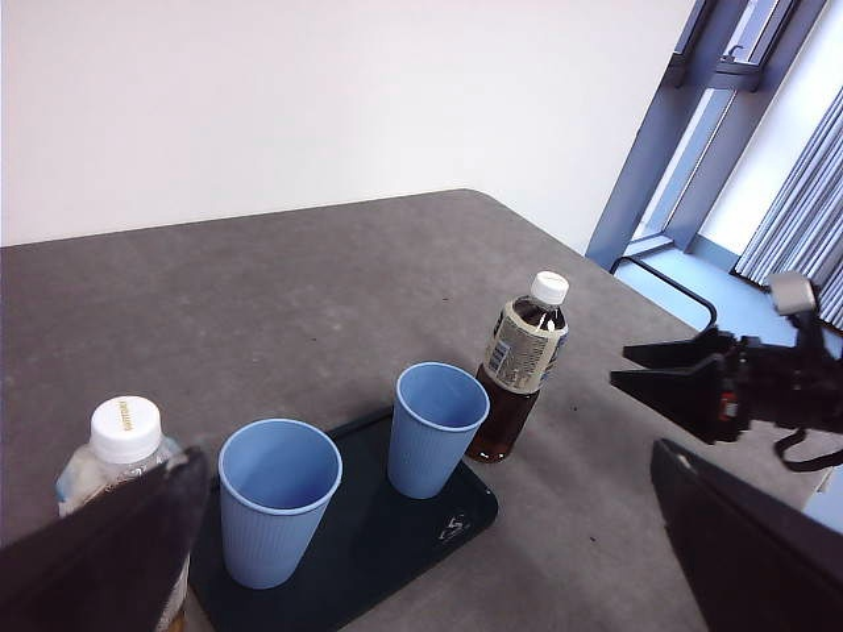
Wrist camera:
Prompt: how should the end effector move to reach the cups seen at (278, 515), relative to itself
(Unit: cm) Digits only. Use signs: + is left and up and forward.
Response: [10.1, -18.8, 21.6]

Prompt: How far must the end effector move forward until its tips are level with the tea bottle seen at (523, 362), in cm? Digits only.
Response: 39.7

Prompt: Checking alignment with the tea bottle seen at (523, 362): does the arm go left or right?
Response: right

